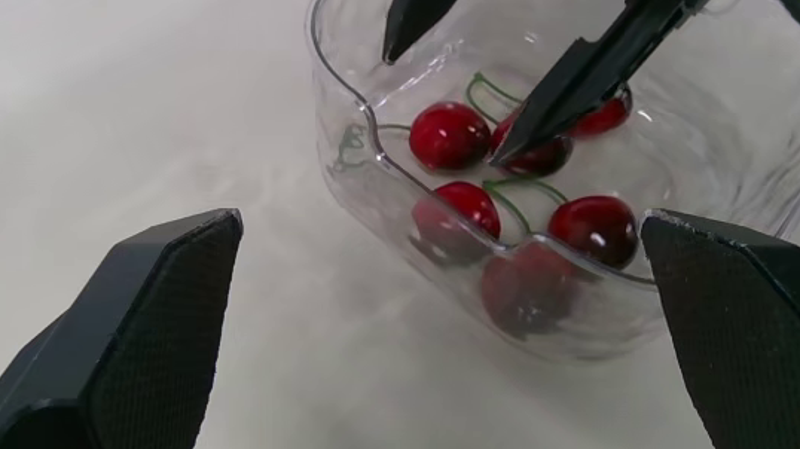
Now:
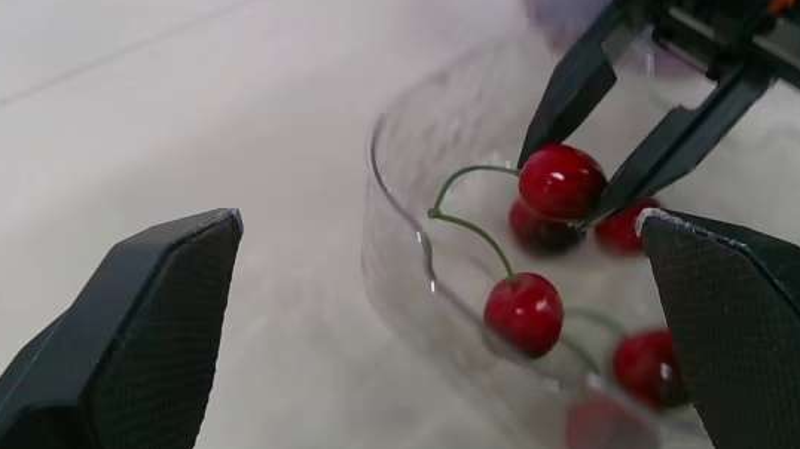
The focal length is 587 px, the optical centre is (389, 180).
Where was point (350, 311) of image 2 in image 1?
[304, 199]
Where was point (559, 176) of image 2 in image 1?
moved
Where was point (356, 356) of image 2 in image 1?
[312, 241]
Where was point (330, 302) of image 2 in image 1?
[283, 191]
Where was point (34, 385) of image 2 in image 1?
on the gripper
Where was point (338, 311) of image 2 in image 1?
[291, 199]
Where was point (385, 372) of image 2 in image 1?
[342, 255]
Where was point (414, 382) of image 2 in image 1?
[371, 263]
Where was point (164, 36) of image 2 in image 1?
out of view
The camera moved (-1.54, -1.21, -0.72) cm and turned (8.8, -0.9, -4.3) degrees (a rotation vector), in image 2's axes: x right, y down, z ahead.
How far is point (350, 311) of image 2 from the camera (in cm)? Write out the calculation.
Same point in image 1: (304, 199)
Lens distortion: small
Corrected for the turn = (304, 199) rotated by (-8.8, 0.9, 4.3) degrees = (307, 284)
Parallax in x = 307 − 350 = -43 px
Pixels from centre = 307 − 389 = -82 px
Depth = (focal length × move right − pixels from centre × move ahead) / parallax = (587 × (-1.54) − (-82) × (-0.72)) / (-43) = (-903.98 − 59.04) / (-43) = -963.02 / (-43) = 22.4 cm
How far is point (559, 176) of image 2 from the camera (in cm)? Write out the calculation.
Same point in image 1: it moved, so can't triangulate
Estimated depth ≈ 19.7 cm
